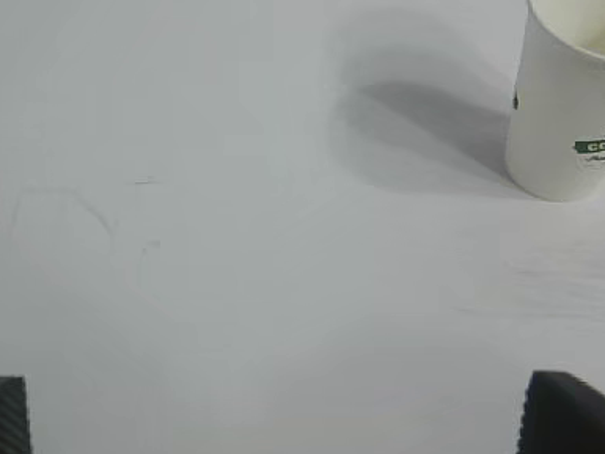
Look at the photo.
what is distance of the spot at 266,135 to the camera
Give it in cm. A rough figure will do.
Estimated at 48 cm.

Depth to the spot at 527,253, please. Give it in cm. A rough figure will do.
Estimated at 43 cm.

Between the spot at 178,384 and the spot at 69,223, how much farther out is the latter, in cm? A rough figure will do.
6 cm.

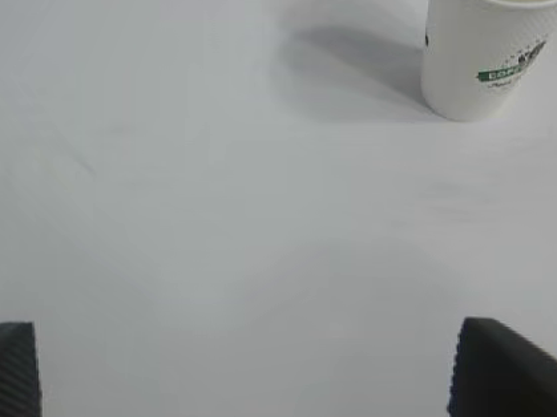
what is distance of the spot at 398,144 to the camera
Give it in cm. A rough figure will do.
Estimated at 45 cm.

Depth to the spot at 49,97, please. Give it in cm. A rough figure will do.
Estimated at 47 cm.

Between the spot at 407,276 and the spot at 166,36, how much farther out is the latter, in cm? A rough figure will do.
10 cm.

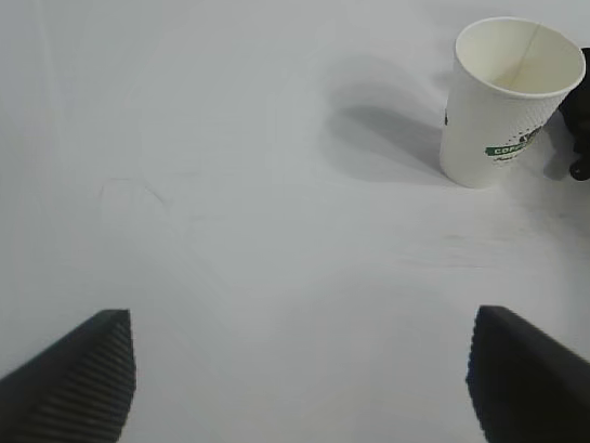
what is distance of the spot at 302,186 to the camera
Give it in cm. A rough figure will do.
Estimated at 45 cm.

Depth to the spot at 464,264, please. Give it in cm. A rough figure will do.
Estimated at 41 cm.

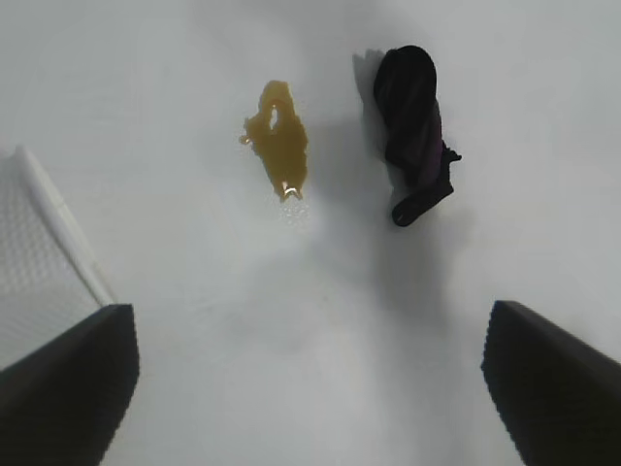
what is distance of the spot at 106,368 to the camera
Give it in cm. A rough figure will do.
Estimated at 11 cm.

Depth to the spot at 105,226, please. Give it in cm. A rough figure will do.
Estimated at 27 cm.

